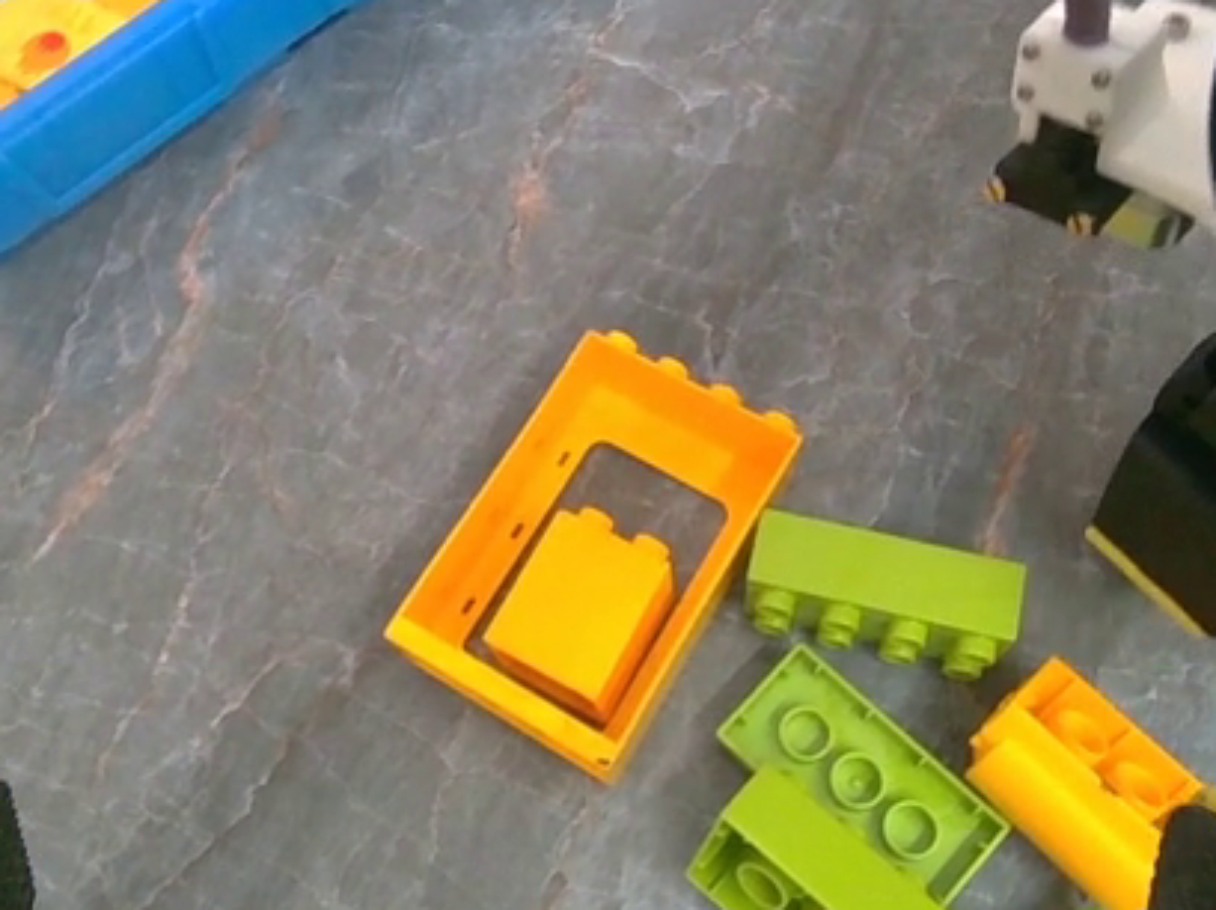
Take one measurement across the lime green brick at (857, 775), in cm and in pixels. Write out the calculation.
True span ~ 6.5 cm
Edges: (755, 687), (971, 874)
Span in pixels = sqrt((971 - 755)**2 + (874 - 687)**2) = 286 px
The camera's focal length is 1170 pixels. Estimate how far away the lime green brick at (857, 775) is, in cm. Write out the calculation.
Depth = focal length * true span / span in pixels = 1170 * 6.5 / 286 = 26.6 cm
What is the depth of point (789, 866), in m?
0.250
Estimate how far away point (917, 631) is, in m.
0.276
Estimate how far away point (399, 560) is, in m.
0.329
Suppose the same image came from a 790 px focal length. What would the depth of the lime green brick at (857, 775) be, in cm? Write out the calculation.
Depth = focal length * true span / span in pixels = 790 * 6.5 / 286 = 18.0 cm
